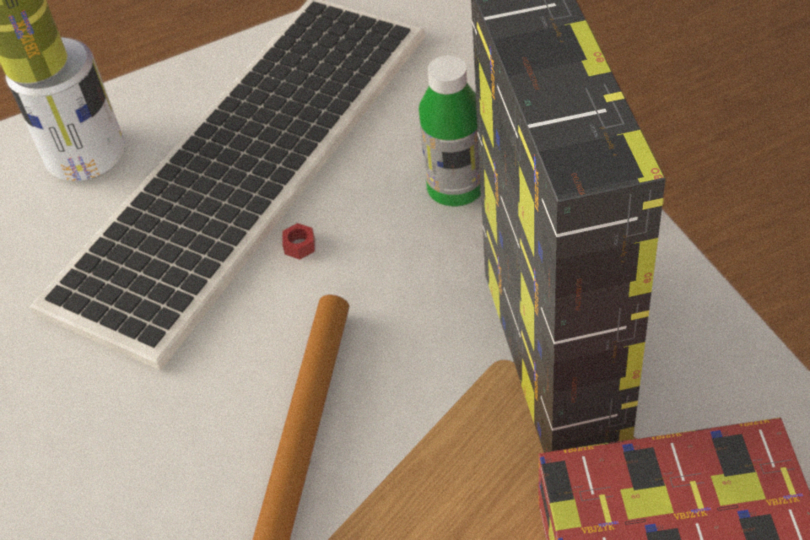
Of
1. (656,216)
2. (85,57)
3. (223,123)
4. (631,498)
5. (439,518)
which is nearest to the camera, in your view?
(656,216)

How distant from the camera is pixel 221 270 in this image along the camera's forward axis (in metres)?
0.944

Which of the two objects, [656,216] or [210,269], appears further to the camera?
[210,269]

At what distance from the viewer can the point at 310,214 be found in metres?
0.994

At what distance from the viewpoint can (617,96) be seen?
0.644 meters

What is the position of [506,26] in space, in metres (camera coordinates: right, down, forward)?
(0.060, -0.145, 0.690)

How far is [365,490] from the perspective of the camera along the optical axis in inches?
32.27

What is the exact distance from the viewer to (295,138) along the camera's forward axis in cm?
103.1

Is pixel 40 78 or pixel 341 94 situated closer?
pixel 40 78

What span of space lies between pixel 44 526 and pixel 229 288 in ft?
0.776

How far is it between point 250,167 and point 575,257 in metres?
0.449

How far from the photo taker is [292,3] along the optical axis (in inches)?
101.93

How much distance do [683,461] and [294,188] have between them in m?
0.423

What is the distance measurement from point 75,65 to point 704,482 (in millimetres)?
608

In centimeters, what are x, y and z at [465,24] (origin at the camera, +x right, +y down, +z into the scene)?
(5.9, -24.1, 113.9)

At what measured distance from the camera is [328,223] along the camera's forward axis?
38.82 inches

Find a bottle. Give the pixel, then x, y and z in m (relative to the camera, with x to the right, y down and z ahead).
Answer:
[450, 134], at (0.036, -0.107, 0.921)

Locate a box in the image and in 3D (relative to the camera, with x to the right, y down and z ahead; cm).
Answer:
[564,218], at (8.4, -2.7, 60.9)

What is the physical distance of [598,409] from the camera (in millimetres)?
760
